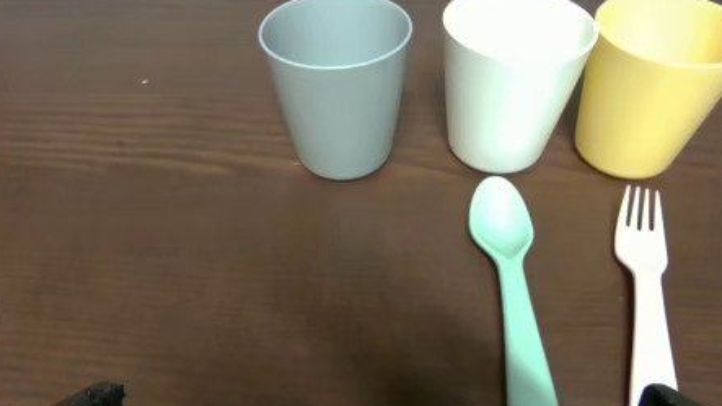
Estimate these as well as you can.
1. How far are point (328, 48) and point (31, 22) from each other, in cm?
It comes to 31.1 cm.
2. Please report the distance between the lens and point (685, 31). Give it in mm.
Somewhere near 294 mm.
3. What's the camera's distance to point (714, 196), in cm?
Maybe 29.8 cm.
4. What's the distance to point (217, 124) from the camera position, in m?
Point (217, 124) sits about 0.355 m away.
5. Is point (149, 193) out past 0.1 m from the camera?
yes
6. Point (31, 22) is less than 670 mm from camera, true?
yes
